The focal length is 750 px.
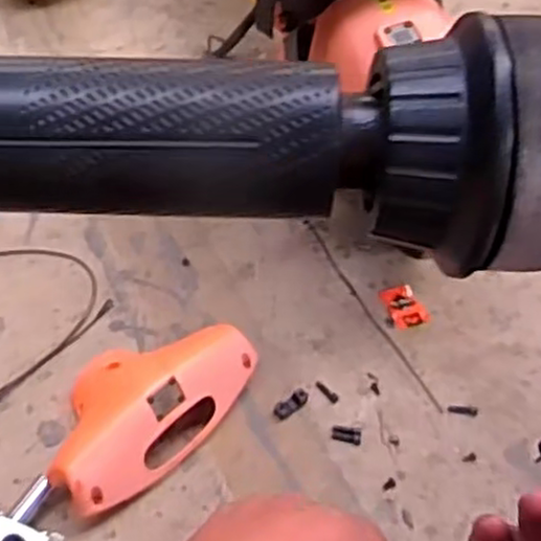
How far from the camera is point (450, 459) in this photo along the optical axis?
102.3 cm

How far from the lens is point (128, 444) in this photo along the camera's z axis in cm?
89.0

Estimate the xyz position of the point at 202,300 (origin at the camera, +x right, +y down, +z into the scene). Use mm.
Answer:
(-104, 45, 1144)

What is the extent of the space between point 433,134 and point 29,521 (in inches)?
33.71

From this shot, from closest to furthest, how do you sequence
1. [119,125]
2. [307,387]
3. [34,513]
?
[119,125] → [34,513] → [307,387]

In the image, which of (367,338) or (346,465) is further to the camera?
(367,338)

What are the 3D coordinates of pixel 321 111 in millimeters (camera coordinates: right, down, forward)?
(10, -32, 151)

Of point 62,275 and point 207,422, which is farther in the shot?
point 62,275

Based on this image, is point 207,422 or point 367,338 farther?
point 367,338

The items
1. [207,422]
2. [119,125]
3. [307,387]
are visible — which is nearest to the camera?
[119,125]

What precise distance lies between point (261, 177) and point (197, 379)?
2.696 ft

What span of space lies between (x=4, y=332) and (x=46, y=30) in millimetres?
857

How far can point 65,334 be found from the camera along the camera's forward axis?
1.075m

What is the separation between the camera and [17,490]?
35.67 inches

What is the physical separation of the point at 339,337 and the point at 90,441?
0.418m

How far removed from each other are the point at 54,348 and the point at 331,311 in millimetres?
415

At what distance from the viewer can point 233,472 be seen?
96.5 cm

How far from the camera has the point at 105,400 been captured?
0.923 metres

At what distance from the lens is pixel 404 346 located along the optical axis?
1.139 metres

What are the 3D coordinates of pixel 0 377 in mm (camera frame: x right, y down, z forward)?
(-369, 146, 1017)

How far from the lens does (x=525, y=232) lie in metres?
0.149

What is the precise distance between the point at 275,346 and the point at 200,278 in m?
0.163

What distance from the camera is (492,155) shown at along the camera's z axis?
0.142m
